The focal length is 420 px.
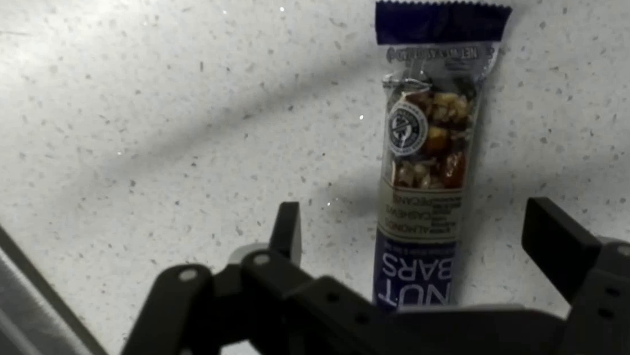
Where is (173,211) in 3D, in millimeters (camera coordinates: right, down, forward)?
(-65, 16, 196)

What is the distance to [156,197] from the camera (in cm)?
19.4

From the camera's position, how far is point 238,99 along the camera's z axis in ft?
0.567

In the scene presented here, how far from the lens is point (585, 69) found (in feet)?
0.504

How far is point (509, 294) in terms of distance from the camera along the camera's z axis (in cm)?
19.5

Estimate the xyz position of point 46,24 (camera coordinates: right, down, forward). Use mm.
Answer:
(-107, -61, 169)

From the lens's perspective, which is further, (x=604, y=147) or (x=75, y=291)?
(x=75, y=291)

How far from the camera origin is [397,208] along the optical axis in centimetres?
16.4

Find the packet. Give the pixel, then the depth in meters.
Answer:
[425, 161], 0.156 meters

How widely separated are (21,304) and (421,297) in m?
0.205

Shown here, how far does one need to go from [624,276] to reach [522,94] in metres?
0.085

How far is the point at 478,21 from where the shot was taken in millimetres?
140

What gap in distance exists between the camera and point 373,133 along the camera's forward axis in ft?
0.564

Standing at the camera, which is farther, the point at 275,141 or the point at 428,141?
the point at 275,141

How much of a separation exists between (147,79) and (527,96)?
153 millimetres

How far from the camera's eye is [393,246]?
0.170m

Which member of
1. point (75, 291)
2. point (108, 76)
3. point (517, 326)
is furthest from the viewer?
point (75, 291)

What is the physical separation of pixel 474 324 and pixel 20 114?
19.8 cm
